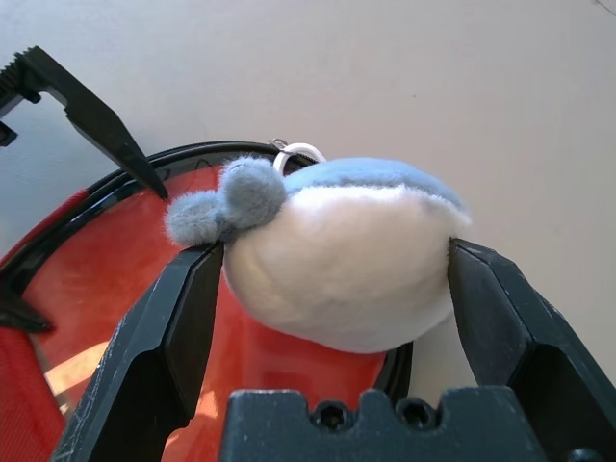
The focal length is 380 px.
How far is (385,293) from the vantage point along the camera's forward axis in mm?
117

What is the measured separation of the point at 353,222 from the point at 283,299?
0.032 m

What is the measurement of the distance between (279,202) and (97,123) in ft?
0.350

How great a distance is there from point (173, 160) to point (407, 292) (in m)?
0.140

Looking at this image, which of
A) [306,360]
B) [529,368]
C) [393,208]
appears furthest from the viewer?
[306,360]

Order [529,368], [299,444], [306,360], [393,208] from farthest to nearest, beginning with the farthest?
1. [306,360]
2. [393,208]
3. [529,368]
4. [299,444]

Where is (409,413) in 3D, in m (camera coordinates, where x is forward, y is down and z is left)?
(0.064, 0.031, -0.018)

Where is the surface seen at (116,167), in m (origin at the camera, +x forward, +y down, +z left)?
(0.207, -0.035, 0.103)

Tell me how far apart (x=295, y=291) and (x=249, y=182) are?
3.5 cm

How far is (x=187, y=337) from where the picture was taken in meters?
0.089

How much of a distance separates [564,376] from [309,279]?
6.4 cm

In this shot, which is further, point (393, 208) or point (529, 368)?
point (393, 208)

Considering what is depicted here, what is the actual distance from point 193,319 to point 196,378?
0.60 inches

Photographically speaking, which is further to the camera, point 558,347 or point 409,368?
point 409,368

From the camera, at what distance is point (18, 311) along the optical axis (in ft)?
0.526

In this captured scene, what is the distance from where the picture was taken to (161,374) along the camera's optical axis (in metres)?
0.080

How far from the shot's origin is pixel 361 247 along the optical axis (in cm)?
11.1

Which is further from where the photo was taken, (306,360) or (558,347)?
(306,360)

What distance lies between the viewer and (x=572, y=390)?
71 mm

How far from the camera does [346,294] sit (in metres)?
0.115

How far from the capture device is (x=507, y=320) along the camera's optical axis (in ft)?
0.277

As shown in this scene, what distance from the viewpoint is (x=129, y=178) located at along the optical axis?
193 mm

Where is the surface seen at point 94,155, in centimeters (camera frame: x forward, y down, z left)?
(21.0, -4.3, 11.7)
